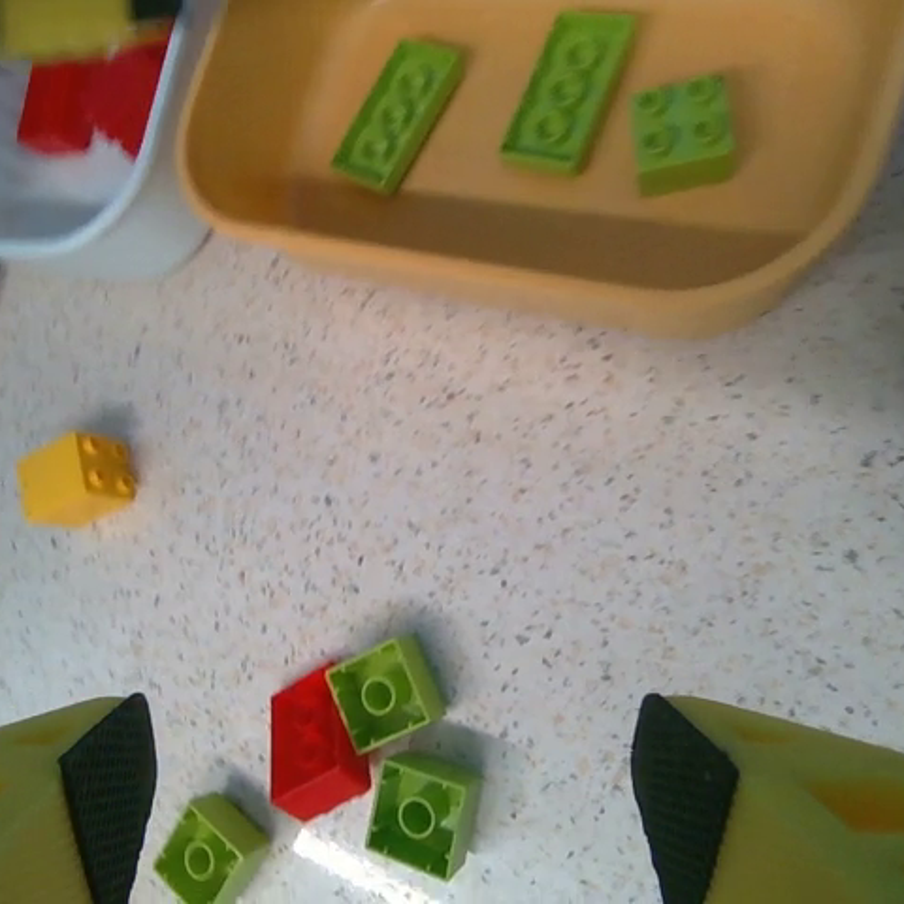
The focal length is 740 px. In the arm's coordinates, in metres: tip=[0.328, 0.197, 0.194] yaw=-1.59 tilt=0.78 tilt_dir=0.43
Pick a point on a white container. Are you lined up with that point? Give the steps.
White container: pixel (87, 234)
Spot straight below the gripper: (596, 668)
Offset right in the picture: about -0.180 m
Offset up in the picture: about 0.172 m
Picture right, in the arm's axes = (cos(yaw), sin(yaw)) = (cos(-1.59), sin(-1.59)) = (-0.019, -1.000)
Picture up, in the arm's axes = (-sin(yaw), cos(yaw)) = (1.000, -0.019)
Move = offset right * picture right + offset up * picture up = -0.180 * (-0.019, -1.000) + 0.172 * (1.000, -0.019) = (0.175, 0.177) m
New position = tip + move = (0.328, 0.197) + (0.175, 0.177) = (0.503, 0.374) m
Distance to move = sqrt(0.175^2 + 0.177^2) = 0.249 m
Lined up (within 0.02 m)? 0.249 >= 0.02, so no
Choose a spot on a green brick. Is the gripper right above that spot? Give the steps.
Green brick: pixel (398, 117)
Spot straight below the gripper: (596, 668)
Offset right in the picture: about -0.064 m
Offset up in the picture: about 0.228 m
Picture right, in the arm's axes = (cos(yaw), sin(yaw)) = (cos(-1.59), sin(-1.59)) = (-0.019, -1.000)
Picture up, in the arm's axes = (-sin(yaw), cos(yaw)) = (1.000, -0.019)
Move = offset right * picture right + offset up * picture up = -0.064 * (-0.019, -1.000) + 0.228 * (1.000, -0.019) = (0.229, 0.060) m
New position = tip + move = (0.328, 0.197) + (0.229, 0.060) = (0.557, 0.257) m
Distance to move = sqrt(0.229^2 + 0.060^2) = 0.237 m
Lined up (within 0.02 m)? 0.237 >= 0.02, so no
